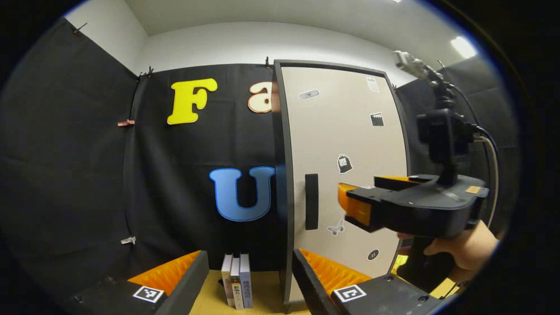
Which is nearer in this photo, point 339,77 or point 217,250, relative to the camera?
point 339,77

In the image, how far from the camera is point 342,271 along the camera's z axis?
0.313 ft

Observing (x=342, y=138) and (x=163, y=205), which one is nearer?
(x=342, y=138)

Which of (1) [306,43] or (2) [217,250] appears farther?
(1) [306,43]

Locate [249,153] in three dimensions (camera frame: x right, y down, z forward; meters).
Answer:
(-0.145, -0.025, 0.845)

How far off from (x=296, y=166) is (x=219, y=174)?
0.50 meters

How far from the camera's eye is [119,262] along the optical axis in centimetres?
42.3

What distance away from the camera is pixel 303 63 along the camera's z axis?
46.0 centimetres

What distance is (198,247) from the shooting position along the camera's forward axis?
2.402 ft

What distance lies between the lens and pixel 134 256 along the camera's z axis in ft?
1.78

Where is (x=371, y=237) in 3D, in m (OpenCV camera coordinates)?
(0.273, 0.247, 0.417)

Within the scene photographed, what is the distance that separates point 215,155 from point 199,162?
83mm

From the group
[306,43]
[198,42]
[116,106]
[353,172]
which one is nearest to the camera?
[353,172]

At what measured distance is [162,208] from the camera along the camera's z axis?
0.71 m

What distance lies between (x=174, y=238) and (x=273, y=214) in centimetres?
54.7

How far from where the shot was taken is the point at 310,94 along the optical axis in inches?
17.60

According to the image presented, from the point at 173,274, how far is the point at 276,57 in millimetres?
1250

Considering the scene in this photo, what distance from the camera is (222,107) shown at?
85.7 cm

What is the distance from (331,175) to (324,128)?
0.13 metres

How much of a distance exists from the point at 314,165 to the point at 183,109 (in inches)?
29.79

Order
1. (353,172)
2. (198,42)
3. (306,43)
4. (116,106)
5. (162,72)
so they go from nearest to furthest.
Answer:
(353,172)
(116,106)
(162,72)
(198,42)
(306,43)

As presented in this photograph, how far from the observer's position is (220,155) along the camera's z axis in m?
0.82

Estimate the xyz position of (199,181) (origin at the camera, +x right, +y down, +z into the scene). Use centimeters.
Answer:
(-38.2, 12.9, 78.0)
